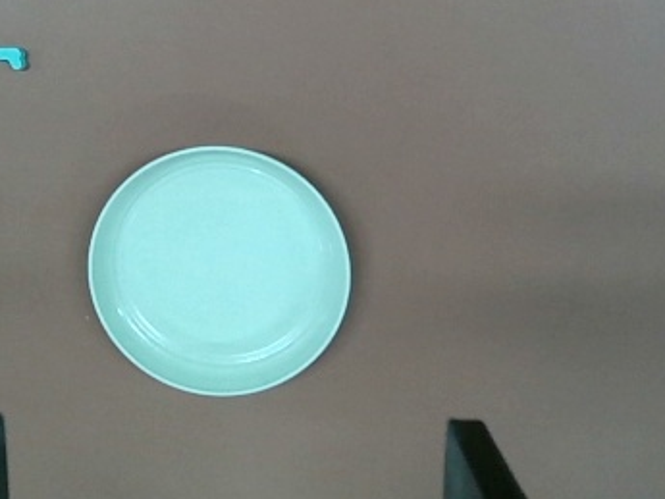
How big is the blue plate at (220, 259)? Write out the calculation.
True span ≈ 19.7 cm
Opposite edges: (89, 271), (349, 271)
Span in pixels = 349 - 89 = 260 px
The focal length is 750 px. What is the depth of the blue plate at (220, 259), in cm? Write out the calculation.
Depth = focal length · true span / span in pixels = 750 · 19.7 / 260 = 56.8 cm
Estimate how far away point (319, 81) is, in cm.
55.3
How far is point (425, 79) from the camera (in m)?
0.549
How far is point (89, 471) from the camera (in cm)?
62.6
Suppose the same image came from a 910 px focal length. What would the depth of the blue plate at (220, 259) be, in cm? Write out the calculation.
Depth = focal length · true span / span in pixels = 910 · 19.7 / 260 = 69.0 cm
